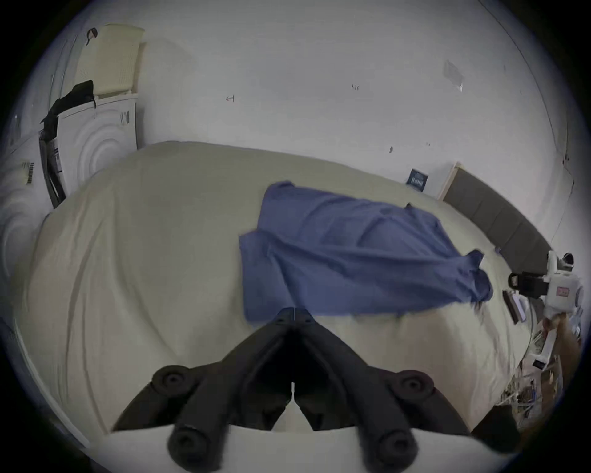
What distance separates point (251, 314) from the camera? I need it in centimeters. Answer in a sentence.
Looking through the camera, point (251, 314) is about 18.7 centimeters away.
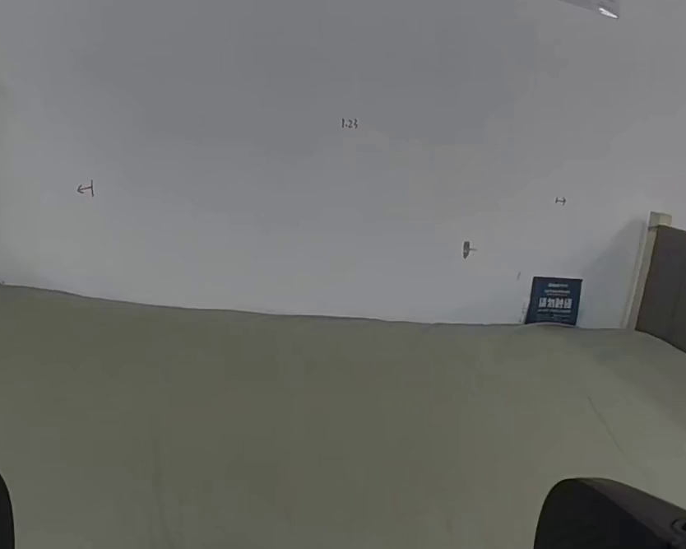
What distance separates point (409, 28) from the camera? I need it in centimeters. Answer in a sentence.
Looking through the camera, point (409, 28) is about 102.2 centimeters away.
